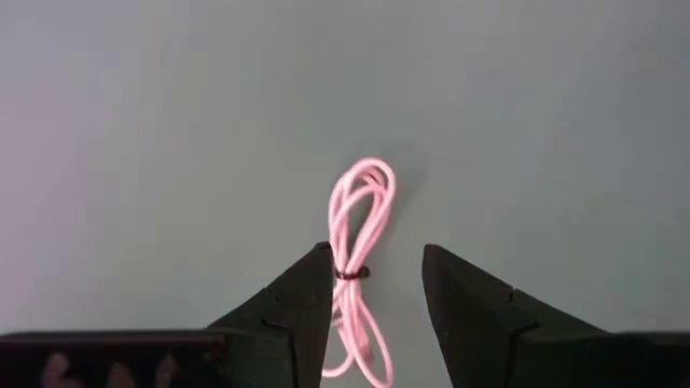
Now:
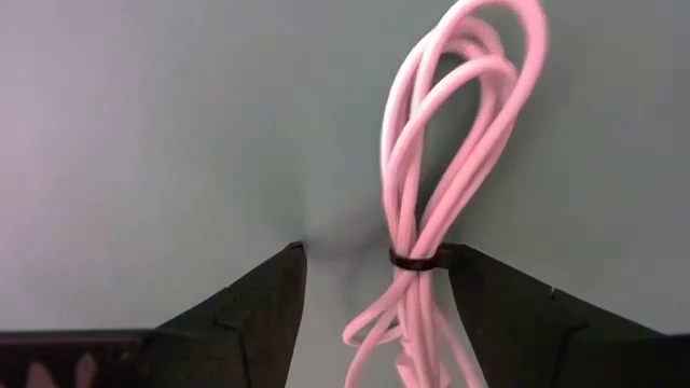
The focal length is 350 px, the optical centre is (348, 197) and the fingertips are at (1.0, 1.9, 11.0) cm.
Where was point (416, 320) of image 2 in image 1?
[352, 309]
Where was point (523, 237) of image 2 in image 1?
[407, 263]
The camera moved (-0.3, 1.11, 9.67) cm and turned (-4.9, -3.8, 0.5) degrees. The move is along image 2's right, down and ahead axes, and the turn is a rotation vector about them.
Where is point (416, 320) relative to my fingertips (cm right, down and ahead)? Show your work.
Same point in image 1: (352, 309)
Lens distortion: small
Corrected for the turn = (352, 309) rotated by (4.9, 3.8, -0.5) degrees = (376, 277)
Disparity in y = 277 − 320 = -43 px
Pixels from centre = 277 − 197 = 80 px
Depth = (focal length × move down − pixels from centre × move ahead) ÷ disparity = (350 × 1.11 − 80 × 9.67) ÷ (-43) = (388.5 − 773.6) ÷ (-43) = -385.1 ÷ (-43) = 9.0 cm
Right of the camera = (x − centre x) × depth ÷ focal length = (416 − 348) × 9.0 ÷ 350 = 1.7 cm
Down from the camera = (y − centre y) × depth ÷ focal length = (320 − 197) × 9.0 ÷ 350 = 3.2 cm
From the fingertips = (right, down, depth) − fingertips = (1.7, 3.2, 9.0) − (1.0, 1.9, 11.0) = (0.7, 1.3, -2.0) cm
Between the fingers? yes
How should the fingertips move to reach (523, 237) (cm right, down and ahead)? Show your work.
Same point in image 1: (407, 263)
Lens distortion: small
Corrected for the turn = (407, 263) rotated by (4.9, 3.8, -0.5) degrees = (431, 232)
Disparity in x = 431 − 523 = -92 px
Pixels from centre = 431 − 348 = 83 px
Depth = (focal length × move right − pixels from centre × move ahead) ÷ disparity = (350 × (-0.3) − 83 × 9.67) ÷ (-92) = (-105 − 802.61) ÷ (-92) = -907.61 ÷ (-92) = 9.9 cm
Right of the camera = (x − centre x) × depth ÷ focal length = (523 − 348) × 9.9 ÷ 350 = 5.0 cm
Down from the camera = (y − centre y) × depth ÷ focal length = (237 − 197) × 9.9 ÷ 350 = 1.1 cm
From the fingertips = (right, down, depth) − fingertips = (5.0, 1.1, 9.9) − (1.0, 1.9, 11.0) = (4.0, -0.8, -1.1) cm
Between the fingers? maybe
